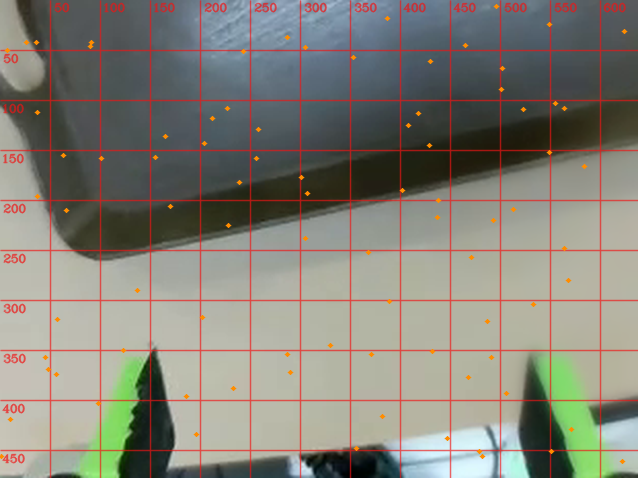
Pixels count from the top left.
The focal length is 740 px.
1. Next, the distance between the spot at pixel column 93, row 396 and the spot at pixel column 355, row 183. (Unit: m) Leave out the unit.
0.230
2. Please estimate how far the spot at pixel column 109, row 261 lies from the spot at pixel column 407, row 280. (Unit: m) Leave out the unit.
0.174
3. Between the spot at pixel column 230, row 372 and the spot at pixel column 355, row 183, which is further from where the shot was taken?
spot at pixel column 230, row 372
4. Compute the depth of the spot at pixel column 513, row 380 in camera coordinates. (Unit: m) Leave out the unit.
0.423
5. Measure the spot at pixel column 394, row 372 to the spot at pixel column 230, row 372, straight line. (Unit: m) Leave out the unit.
0.098
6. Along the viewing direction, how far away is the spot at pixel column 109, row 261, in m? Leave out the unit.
0.431
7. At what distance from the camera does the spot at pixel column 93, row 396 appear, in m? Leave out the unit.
0.467
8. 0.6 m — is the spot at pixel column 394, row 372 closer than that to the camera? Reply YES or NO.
YES
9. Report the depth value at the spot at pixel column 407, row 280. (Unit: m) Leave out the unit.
0.410
